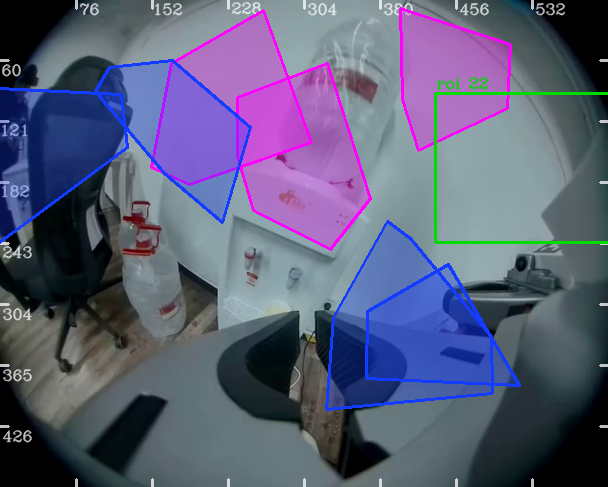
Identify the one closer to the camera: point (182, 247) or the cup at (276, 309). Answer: the cup at (276, 309)
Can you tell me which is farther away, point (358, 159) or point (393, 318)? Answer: point (393, 318)
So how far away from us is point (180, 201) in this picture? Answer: approx. 0.607 m
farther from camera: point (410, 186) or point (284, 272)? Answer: point (410, 186)
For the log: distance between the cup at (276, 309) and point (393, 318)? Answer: approx. 0.649 m
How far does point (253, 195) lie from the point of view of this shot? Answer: approx. 0.257 m
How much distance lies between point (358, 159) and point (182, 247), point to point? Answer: approx. 0.994 m
